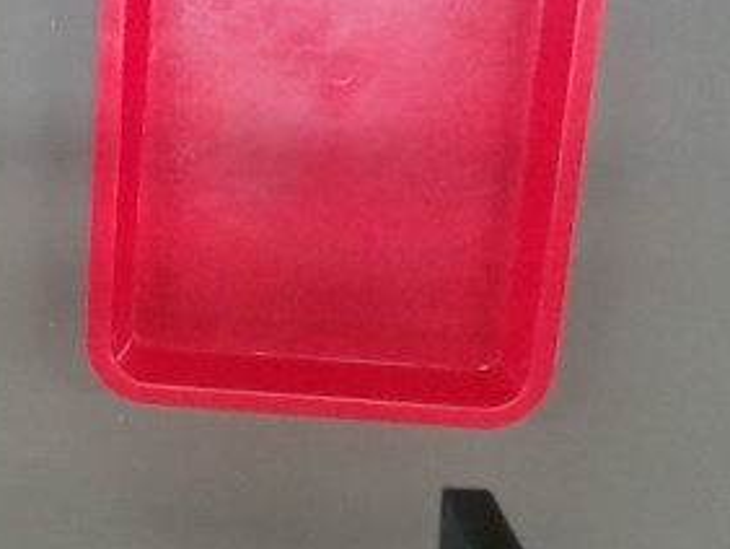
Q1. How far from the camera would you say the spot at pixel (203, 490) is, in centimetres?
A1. That's 62.3 cm.

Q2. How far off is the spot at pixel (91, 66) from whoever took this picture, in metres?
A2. Roughly 0.539 m.

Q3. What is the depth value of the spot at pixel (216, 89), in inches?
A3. 21.6 in, roughly.

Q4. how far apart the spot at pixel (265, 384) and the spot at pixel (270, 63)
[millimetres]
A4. The distance is about 182 mm.

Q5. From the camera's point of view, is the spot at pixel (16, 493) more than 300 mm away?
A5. yes

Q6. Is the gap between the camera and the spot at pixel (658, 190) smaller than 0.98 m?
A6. yes

